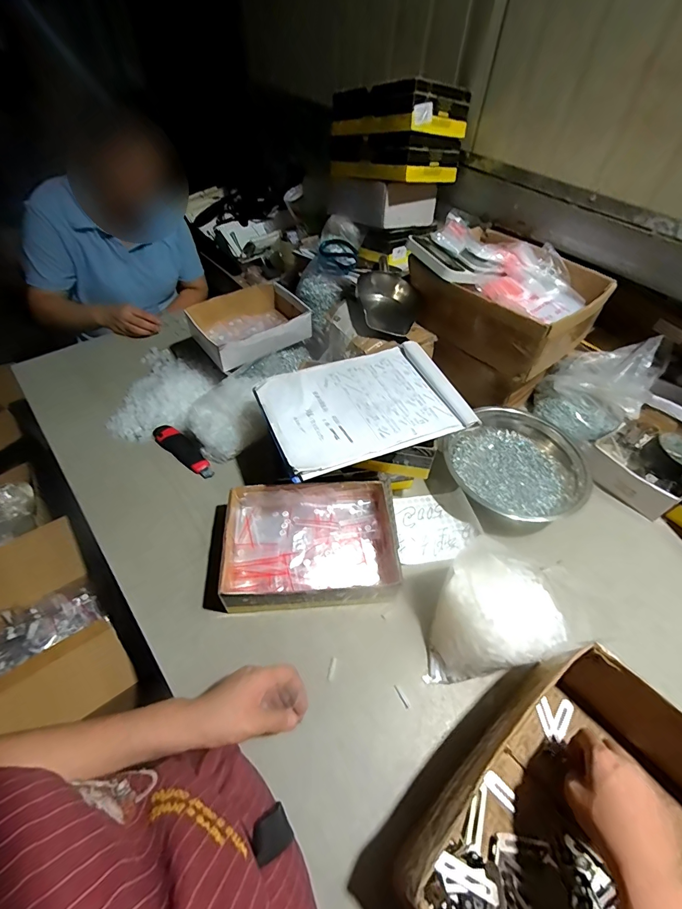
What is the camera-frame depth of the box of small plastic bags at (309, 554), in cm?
61.0
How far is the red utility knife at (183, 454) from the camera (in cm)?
74.1
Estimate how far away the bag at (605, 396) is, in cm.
79.8
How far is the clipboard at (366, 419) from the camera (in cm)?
63.5
